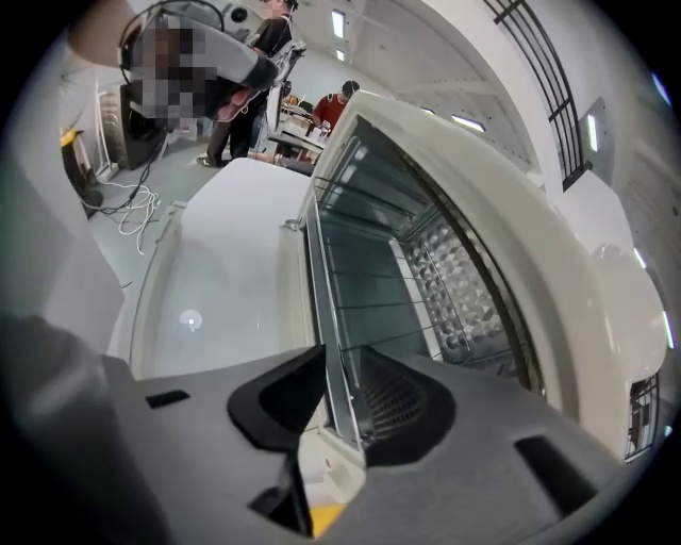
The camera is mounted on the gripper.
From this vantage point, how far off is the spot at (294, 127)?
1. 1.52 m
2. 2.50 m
1
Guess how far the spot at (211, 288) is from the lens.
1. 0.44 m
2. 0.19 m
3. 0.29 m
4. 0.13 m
2
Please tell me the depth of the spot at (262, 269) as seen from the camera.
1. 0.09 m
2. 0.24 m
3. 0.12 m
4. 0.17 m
2
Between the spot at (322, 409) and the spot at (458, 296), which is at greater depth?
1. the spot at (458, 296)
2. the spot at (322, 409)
1
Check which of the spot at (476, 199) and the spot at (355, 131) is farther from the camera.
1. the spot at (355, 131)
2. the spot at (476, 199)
1
